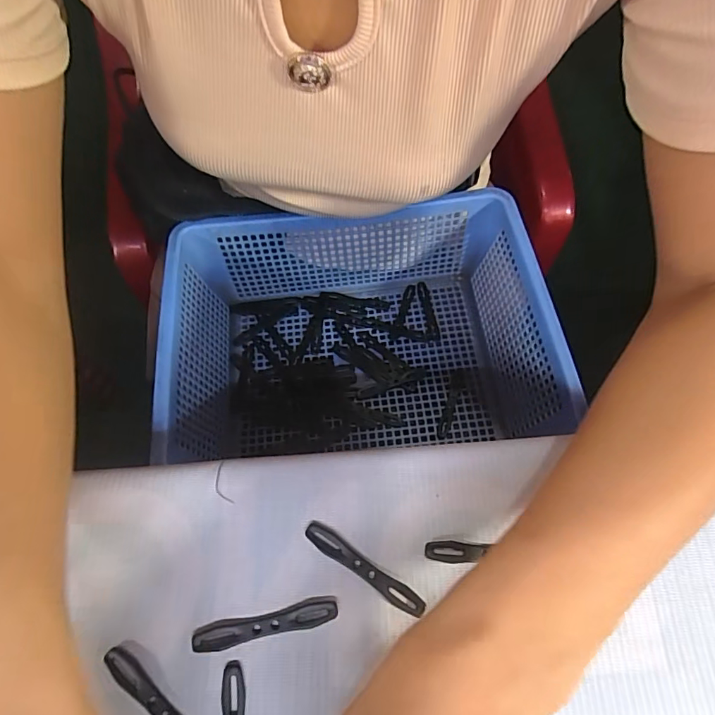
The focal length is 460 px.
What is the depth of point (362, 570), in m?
0.233
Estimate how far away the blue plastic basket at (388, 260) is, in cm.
41.0
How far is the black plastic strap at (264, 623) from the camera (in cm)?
22.5
